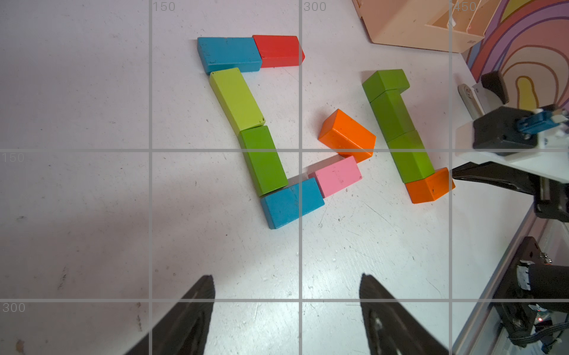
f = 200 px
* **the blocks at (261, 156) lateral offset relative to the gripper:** Left 2.2 cm
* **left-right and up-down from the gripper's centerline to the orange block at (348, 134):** Right 7.1 cm, up 2.5 cm
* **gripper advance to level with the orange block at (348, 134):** 15.5 cm
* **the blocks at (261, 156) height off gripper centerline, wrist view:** Up 1.7 cm
